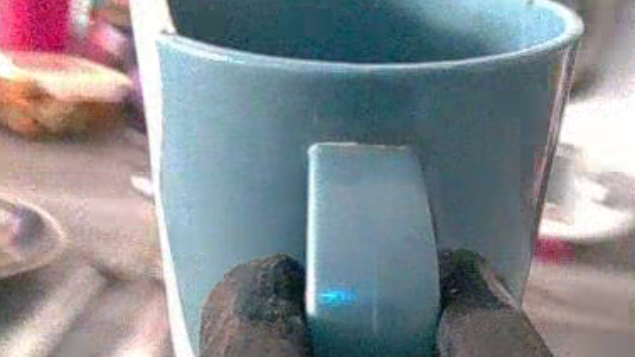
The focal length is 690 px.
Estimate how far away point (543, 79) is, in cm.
10.2
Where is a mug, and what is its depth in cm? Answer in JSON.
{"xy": [362, 122], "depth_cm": 9.1}
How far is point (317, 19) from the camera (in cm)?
16.5
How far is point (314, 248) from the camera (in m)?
0.08
